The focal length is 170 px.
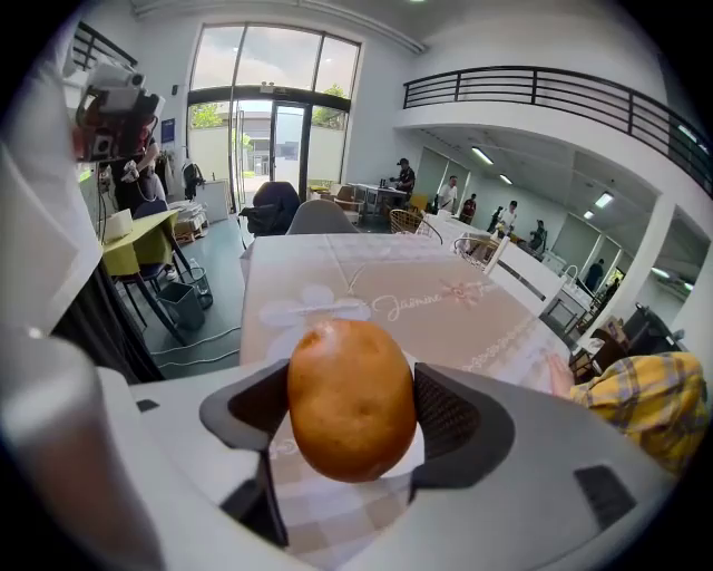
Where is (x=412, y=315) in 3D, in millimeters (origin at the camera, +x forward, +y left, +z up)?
(302, -105, -60)

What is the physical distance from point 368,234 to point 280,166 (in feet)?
12.777

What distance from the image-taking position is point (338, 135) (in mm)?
3236

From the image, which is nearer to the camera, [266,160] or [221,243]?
[221,243]

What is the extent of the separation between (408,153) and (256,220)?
179.73 inches

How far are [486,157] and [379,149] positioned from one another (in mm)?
2916

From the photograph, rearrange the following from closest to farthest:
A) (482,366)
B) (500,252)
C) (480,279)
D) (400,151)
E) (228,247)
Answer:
(482,366) < (480,279) < (500,252) < (228,247) < (400,151)

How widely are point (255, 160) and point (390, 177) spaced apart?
333.8 cm

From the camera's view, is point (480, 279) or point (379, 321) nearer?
point (379, 321)

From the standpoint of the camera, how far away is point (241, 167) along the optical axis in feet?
9.019

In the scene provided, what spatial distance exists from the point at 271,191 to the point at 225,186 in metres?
2.411

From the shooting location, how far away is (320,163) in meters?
3.473

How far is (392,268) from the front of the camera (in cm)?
43.3

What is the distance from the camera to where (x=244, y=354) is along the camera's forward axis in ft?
0.626

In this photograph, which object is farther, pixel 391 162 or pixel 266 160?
pixel 391 162

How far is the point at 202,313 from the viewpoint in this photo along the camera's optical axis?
1013 millimetres

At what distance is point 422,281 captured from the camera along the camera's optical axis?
404 millimetres

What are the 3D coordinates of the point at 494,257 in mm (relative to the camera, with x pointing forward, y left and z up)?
(728, -716, 136)

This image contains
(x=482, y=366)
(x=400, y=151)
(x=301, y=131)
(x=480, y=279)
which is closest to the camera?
(x=482, y=366)

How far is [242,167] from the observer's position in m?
2.767

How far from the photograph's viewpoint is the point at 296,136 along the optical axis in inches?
113.76

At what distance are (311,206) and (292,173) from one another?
11.259ft

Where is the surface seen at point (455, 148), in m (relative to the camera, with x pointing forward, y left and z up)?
(3.856, -2.986, 4.074)
